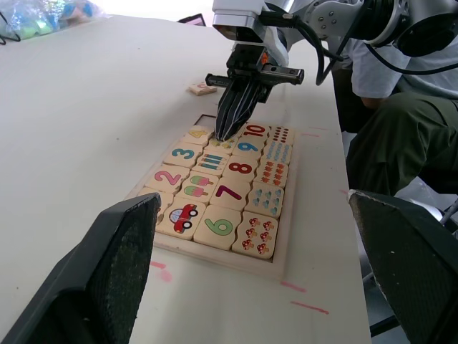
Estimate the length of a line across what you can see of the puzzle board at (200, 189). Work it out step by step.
Real span ≈ 13.0 cm
Opposite edges: (140, 180), (292, 204)
Span in the image = √((292 − 140)² + (204 − 180)²) = 154 px
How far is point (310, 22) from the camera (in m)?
0.33
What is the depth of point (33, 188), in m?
0.23
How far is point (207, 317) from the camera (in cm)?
16.0
